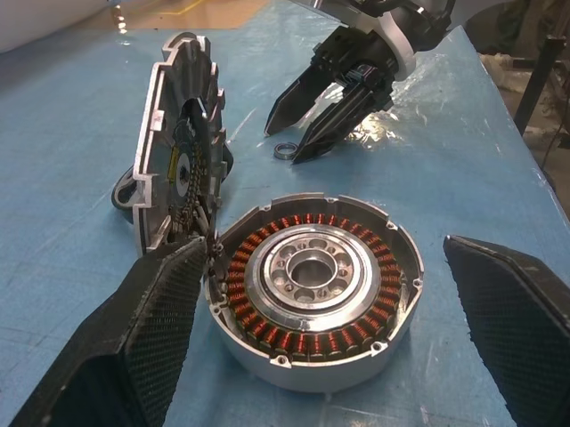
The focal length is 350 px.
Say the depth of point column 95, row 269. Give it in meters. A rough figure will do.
about 0.20 m
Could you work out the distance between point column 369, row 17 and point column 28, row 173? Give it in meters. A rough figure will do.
about 0.29 m
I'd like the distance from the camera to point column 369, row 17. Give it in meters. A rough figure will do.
about 0.24 m
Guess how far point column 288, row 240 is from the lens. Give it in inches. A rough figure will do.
about 7 in
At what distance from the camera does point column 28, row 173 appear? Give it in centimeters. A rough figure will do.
about 29 cm
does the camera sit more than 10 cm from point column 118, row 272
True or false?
true
